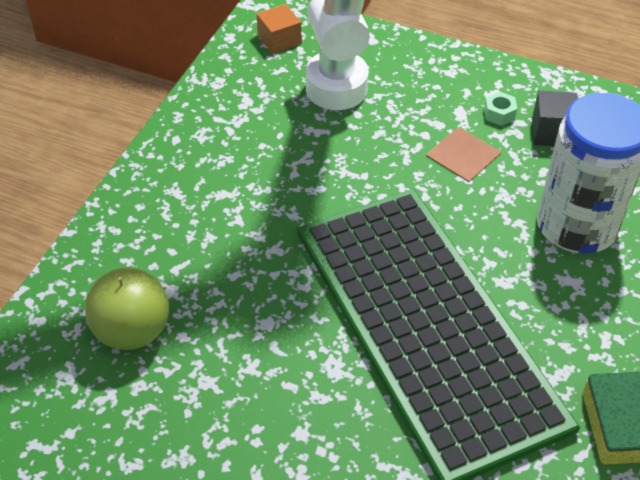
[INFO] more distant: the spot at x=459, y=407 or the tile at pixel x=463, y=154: the tile at pixel x=463, y=154
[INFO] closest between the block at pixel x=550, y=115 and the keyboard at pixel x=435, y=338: the keyboard
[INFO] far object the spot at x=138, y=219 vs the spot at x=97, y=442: the spot at x=138, y=219
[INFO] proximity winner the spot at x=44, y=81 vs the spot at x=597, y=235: the spot at x=597, y=235
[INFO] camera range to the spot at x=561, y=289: 95 cm
